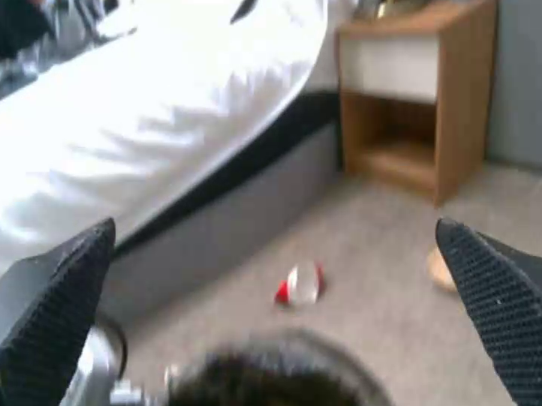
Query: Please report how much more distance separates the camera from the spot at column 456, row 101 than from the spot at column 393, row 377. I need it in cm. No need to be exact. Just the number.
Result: 33
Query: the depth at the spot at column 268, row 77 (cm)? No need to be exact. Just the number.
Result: 106
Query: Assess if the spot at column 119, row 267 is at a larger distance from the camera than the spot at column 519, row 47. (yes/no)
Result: no
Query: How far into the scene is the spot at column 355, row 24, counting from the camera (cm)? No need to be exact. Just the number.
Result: 123
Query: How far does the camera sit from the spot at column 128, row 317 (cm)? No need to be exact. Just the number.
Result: 105
